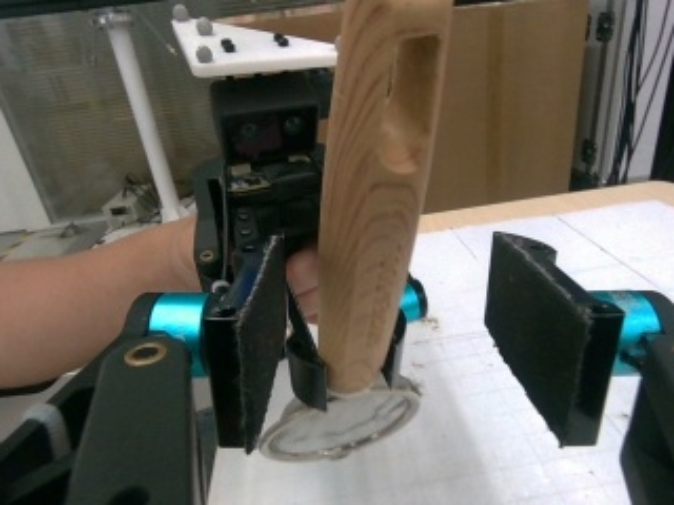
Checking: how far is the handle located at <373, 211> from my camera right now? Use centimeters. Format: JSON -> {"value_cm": 9.7}
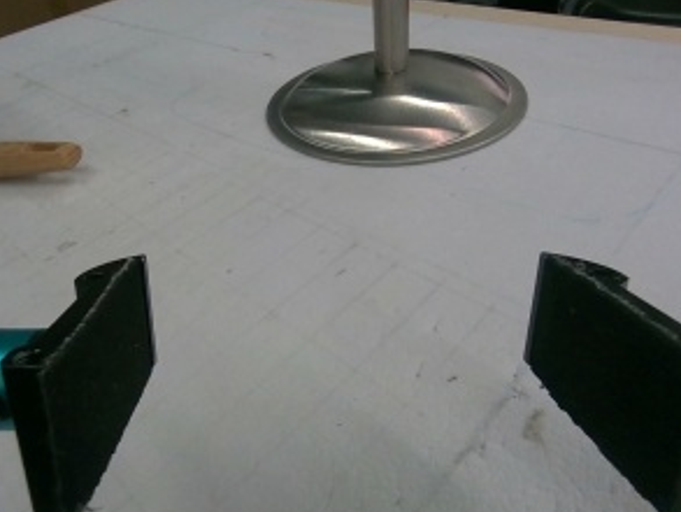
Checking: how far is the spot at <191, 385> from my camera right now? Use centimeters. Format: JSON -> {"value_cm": 15.9}
